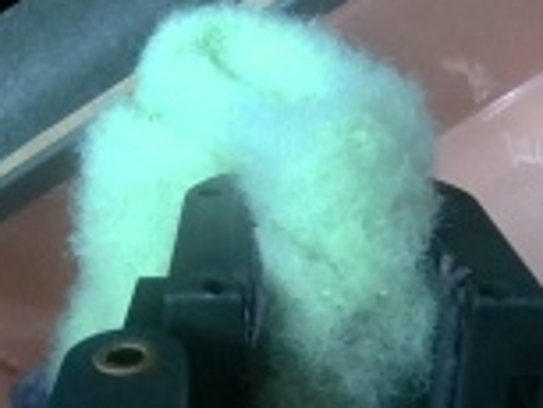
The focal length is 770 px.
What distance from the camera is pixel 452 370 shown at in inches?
3.04

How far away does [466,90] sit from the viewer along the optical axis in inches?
10.50

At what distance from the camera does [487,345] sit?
0.07 meters

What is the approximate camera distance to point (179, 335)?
2.86 inches

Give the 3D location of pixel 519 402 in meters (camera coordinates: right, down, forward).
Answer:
(0.023, 0.019, 0.073)

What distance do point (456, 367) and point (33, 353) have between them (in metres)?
0.21

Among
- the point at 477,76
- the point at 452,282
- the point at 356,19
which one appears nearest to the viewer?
the point at 452,282

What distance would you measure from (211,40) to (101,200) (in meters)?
0.02

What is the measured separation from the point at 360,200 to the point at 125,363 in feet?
0.10

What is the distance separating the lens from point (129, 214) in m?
0.09

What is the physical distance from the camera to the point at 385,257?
0.08 m

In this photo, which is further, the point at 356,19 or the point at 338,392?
the point at 356,19

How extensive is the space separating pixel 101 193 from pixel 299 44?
3.0cm

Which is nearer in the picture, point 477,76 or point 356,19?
point 356,19

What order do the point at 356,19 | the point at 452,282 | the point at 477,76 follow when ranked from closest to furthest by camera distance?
the point at 452,282 < the point at 356,19 < the point at 477,76

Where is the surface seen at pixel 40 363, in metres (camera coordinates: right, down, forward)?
(-0.079, 0.055, 0.261)

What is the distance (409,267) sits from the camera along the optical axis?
0.278 feet

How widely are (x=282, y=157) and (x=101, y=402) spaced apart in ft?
0.12

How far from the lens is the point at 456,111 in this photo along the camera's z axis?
0.27 meters

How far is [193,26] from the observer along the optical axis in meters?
0.09

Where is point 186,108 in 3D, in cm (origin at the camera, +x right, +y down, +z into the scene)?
(-1.0, -1.1, 9.0)

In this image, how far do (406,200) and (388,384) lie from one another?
0.02 m

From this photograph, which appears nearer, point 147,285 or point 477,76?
point 147,285
